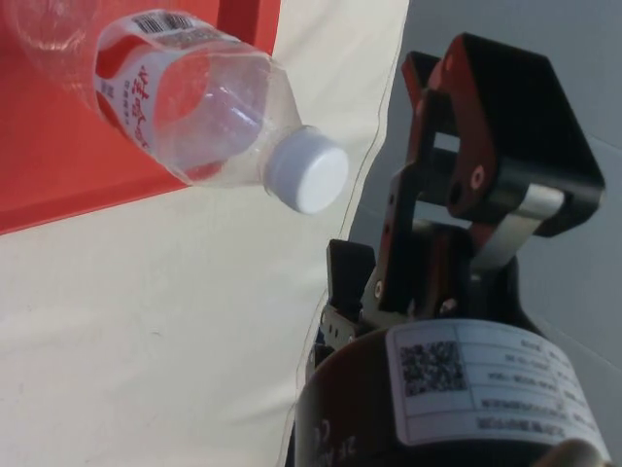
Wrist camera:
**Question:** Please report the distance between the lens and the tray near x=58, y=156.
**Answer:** 411 millimeters or so.

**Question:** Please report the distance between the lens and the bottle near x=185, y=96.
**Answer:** 247 millimeters or so.

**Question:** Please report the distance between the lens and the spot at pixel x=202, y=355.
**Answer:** 668 millimeters or so.

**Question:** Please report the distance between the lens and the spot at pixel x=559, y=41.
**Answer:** 956 millimeters or so.

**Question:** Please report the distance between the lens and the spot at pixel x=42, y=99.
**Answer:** 382 millimeters or so.

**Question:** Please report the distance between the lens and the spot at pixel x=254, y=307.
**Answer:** 696 millimeters or so.

